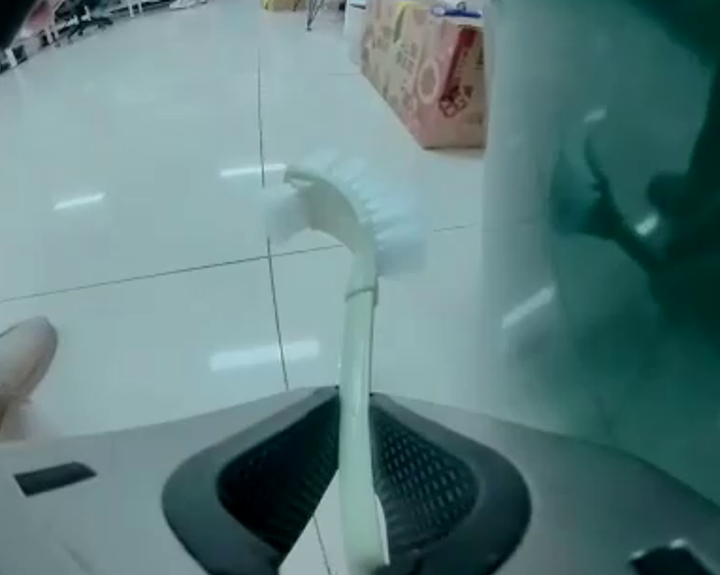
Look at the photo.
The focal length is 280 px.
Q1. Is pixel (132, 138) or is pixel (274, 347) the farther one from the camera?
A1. pixel (132, 138)

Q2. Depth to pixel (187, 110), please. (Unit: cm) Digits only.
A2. 67.8

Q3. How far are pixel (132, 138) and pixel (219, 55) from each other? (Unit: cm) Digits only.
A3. 73.6

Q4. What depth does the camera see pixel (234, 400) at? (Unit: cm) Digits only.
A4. 34.0

